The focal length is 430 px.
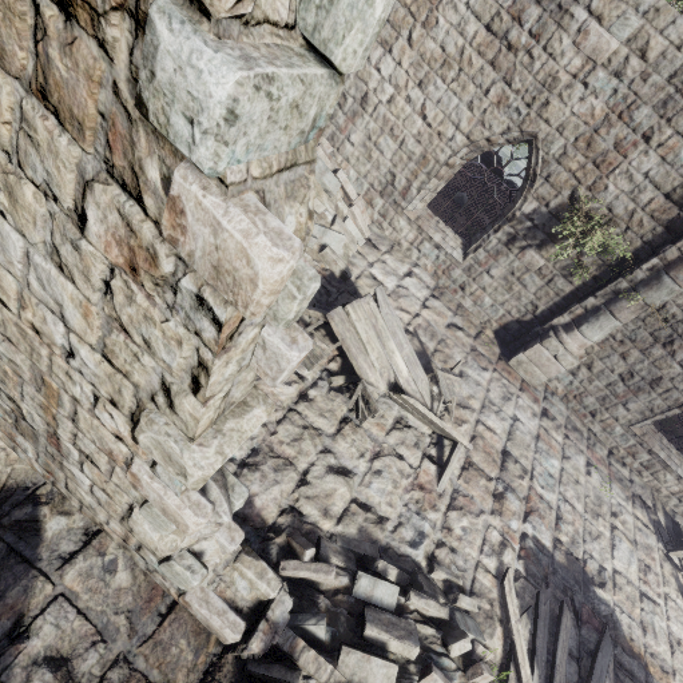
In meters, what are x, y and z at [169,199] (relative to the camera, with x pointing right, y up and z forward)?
(-0.67, 0.55, 1.64)

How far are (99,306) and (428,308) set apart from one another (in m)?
9.37

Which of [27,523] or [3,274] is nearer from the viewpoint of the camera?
[3,274]

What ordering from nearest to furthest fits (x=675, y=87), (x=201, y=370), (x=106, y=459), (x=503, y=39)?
(x=201, y=370) < (x=106, y=459) < (x=675, y=87) < (x=503, y=39)

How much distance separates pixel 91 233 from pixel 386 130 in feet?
32.6

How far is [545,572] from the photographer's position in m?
8.16

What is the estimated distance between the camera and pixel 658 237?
359 inches

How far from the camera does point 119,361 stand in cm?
257

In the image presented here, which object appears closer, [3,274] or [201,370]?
[201,370]

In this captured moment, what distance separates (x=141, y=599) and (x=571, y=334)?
33.3 ft

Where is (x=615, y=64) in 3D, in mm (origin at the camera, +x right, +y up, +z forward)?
(5133, 5193, 7993)

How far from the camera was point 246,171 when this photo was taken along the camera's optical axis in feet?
5.21

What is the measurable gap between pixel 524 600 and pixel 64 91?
29.8 ft

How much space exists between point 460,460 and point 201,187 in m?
8.11

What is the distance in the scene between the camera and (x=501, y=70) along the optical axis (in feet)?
29.0

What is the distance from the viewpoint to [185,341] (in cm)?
215

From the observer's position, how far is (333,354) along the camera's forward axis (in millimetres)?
8307

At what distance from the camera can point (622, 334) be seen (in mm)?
10153

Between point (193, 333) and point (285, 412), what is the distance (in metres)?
5.09

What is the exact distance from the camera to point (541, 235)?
10139 millimetres

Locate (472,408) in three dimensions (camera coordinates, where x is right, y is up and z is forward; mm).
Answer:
(2939, -1500, 9659)

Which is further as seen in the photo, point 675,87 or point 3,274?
point 675,87

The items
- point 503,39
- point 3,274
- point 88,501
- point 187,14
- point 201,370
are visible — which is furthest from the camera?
point 503,39
